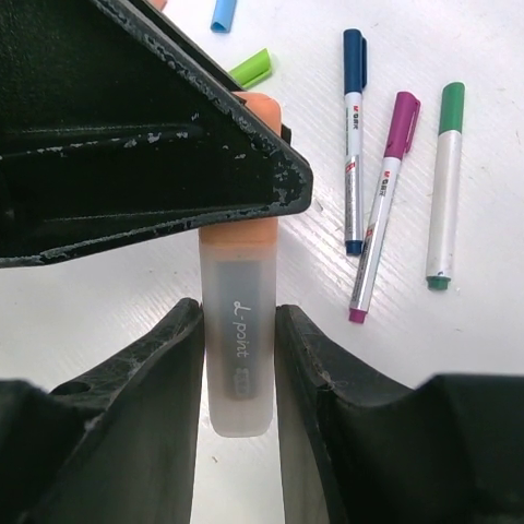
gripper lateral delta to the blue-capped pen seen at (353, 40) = right by 0.067 m
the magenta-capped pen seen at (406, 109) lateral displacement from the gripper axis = right by 0.096 m
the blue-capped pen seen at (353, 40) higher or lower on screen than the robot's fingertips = higher
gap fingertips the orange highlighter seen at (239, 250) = 0.034 m
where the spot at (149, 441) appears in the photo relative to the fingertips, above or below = below
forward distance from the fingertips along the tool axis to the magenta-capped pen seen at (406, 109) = 0.148 m
